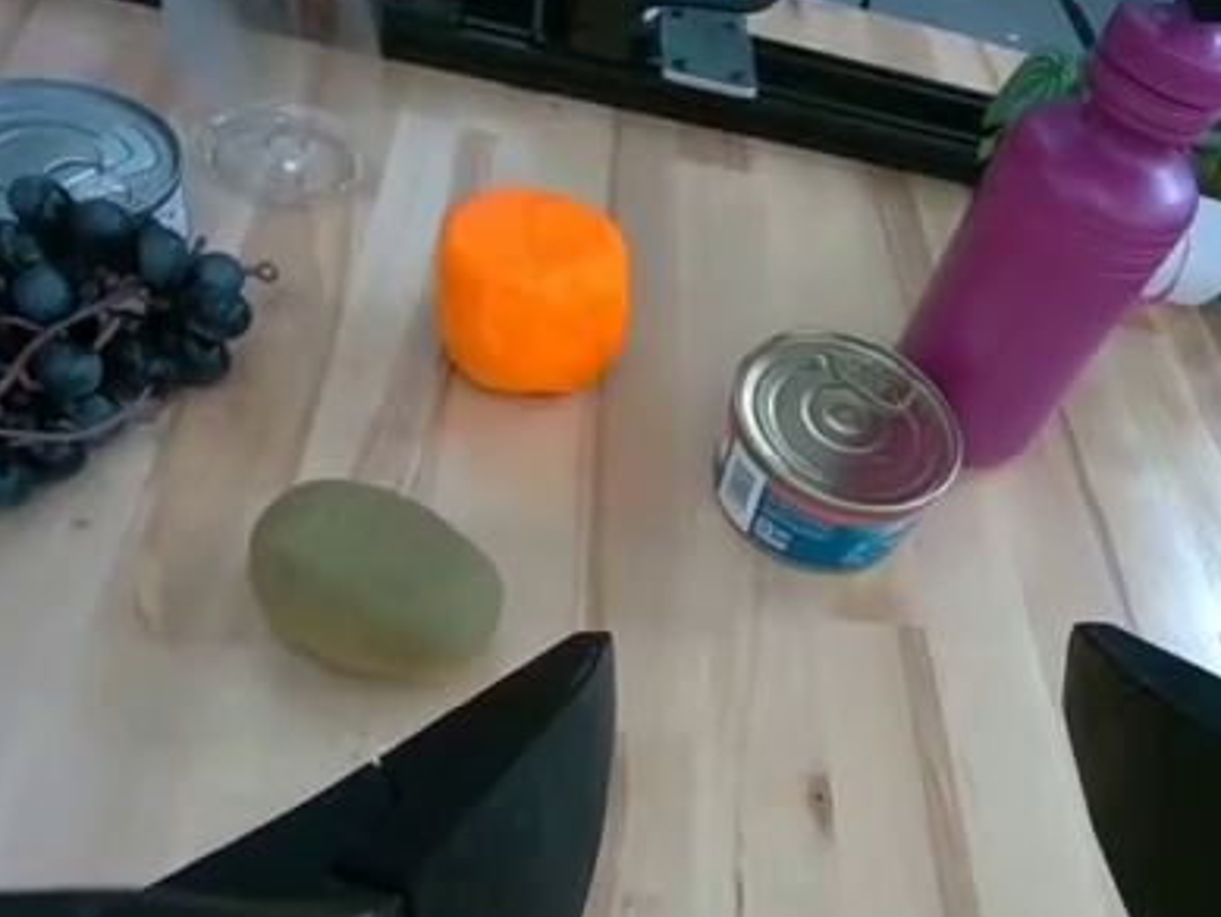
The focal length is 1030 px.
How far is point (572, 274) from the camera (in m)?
0.354
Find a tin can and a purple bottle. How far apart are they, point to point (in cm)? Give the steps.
Tin can: at (839, 456), depth ~ 35.6 cm
Purple bottle: at (1081, 208), depth ~ 33.6 cm
Gap across the image ~ 11.3 cm
Depth gap = 35.6 - 33.6 = 2.0 cm
Straight-line distance = sqrt(gap across the image**2 + depth gap**2) = sqrt(11.3**2 + 2.0**2) = 11.5 cm
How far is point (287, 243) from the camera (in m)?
0.401
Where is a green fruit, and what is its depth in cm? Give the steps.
Location: (371, 579)
Opposite edges: (256, 531), (488, 636)
Size in pixels = sqrt((488 - 256)**2 + (636 - 531)**2) = 255 px
Physical size ~ 6.8 cm
Depth = focal length * physical size / size in pixels = 1030 * 6.8 / 255 = 27.5 cm
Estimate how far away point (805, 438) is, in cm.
35.7
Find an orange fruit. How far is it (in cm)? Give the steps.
Location: (532, 303)
Opposite edges: (530, 189), (530, 390)
Size in pixels = 390 - 189 = 201 px
Physical size ~ 7.3 cm
Depth = focal length * physical size / size in pixels = 1030 * 7.3 / 201 = 37.4 cm
